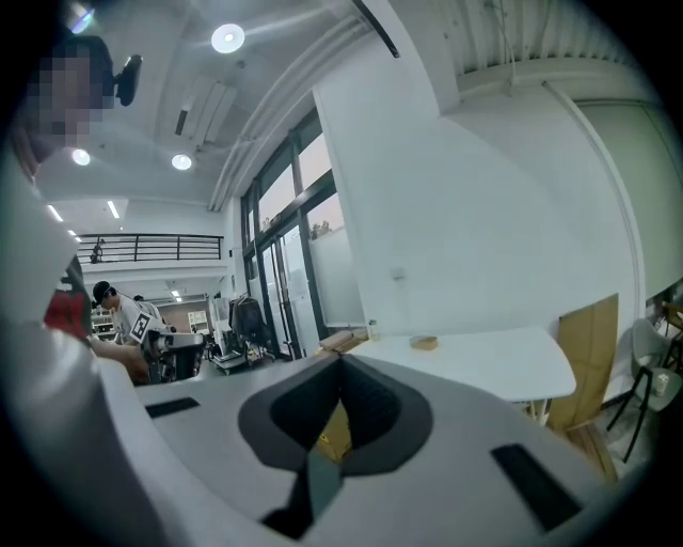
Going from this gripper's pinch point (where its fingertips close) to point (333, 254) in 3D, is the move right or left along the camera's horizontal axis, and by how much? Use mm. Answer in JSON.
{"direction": "left", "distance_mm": 131}

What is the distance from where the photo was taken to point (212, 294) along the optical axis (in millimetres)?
5671

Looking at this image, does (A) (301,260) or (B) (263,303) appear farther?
(B) (263,303)

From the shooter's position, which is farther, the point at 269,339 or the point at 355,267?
the point at 269,339

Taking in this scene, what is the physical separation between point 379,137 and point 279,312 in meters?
3.130

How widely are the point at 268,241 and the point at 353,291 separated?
87.27 inches

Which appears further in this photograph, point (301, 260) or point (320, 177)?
point (301, 260)

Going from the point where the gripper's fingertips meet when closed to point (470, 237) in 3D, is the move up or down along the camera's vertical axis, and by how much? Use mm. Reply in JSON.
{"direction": "up", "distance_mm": 293}

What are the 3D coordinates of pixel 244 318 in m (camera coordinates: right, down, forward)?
(-1.985, 0.908, 2.876)

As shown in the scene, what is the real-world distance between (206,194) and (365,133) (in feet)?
19.209

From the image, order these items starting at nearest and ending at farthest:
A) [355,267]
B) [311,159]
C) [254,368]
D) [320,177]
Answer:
1. [355,267]
2. [320,177]
3. [311,159]
4. [254,368]

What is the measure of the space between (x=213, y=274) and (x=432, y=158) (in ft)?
19.179

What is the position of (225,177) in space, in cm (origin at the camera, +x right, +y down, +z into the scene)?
(-337.7, -273.2, 359.7)

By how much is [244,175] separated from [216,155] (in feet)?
3.564

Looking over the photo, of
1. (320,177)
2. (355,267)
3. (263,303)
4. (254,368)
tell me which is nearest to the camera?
(355,267)

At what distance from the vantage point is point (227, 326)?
3.888m

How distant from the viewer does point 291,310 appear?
2719 millimetres

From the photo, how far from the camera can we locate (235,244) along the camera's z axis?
399.7 centimetres

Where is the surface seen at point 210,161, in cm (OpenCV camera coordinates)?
(-375.2, -314.7, 321.9)

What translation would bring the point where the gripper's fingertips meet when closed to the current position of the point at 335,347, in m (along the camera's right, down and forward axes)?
(-0.063, 0.565, 1.167)

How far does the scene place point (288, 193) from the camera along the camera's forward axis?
2748 mm

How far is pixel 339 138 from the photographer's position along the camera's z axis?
1.516m

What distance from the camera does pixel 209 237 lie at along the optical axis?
14.488 feet

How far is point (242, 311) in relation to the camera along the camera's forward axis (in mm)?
2920

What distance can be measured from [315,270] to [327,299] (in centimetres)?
45.7

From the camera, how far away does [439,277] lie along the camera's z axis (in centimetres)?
104.6

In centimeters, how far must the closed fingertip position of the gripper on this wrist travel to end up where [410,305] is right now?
121.1
